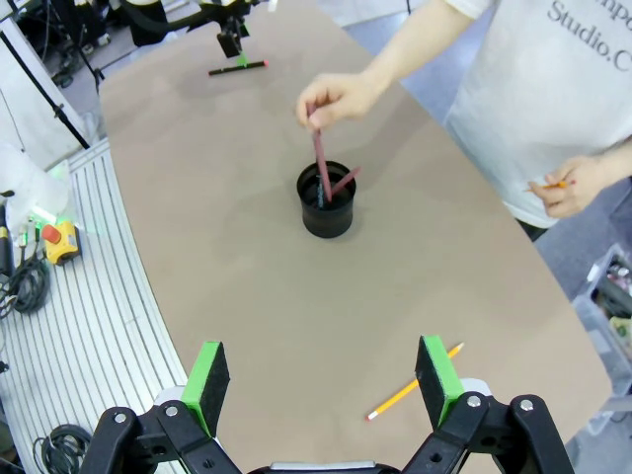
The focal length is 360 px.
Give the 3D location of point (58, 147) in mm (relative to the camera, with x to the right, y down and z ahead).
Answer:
(-1489, -570, 1644)

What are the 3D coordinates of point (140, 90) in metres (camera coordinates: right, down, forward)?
(-0.415, -0.368, 0.724)

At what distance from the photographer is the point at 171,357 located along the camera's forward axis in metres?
0.641

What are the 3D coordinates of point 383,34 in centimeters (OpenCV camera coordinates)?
(44.1, -139.0, 204.5)

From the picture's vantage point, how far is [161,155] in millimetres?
649

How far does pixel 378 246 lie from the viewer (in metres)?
0.562

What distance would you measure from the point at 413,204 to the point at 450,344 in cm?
23.5

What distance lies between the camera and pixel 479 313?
0.515m

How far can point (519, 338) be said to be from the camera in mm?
495

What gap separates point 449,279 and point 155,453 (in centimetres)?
51.6

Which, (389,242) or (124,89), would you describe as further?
(124,89)

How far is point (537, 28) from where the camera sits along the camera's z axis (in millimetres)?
399

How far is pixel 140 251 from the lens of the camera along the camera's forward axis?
1.904 ft

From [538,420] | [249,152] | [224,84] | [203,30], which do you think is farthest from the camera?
[203,30]

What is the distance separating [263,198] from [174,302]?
228mm

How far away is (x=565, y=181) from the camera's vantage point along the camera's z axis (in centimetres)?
42.1

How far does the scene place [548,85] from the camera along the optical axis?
44.0 cm

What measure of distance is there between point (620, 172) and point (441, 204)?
32.1cm

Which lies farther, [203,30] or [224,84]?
[203,30]

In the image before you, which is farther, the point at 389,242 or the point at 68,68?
the point at 68,68

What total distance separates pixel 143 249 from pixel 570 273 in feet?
5.897

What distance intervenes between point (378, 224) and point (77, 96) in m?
2.557

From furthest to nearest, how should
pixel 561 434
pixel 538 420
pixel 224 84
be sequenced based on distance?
pixel 224 84
pixel 561 434
pixel 538 420
